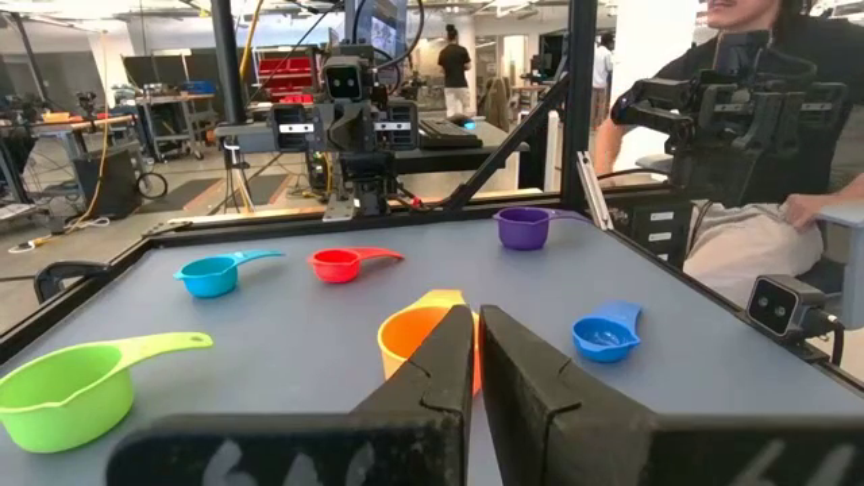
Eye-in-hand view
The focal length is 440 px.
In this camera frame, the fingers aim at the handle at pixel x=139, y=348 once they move down.
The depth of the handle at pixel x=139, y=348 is 0.35 meters.
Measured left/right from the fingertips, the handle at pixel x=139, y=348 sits 0.25 meters left.
